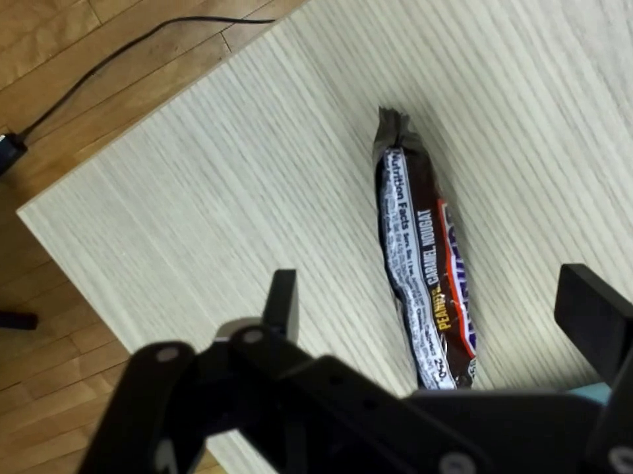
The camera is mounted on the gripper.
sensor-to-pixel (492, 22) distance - 7.3 inches
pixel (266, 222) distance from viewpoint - 9.0 inches
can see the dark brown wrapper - Yes
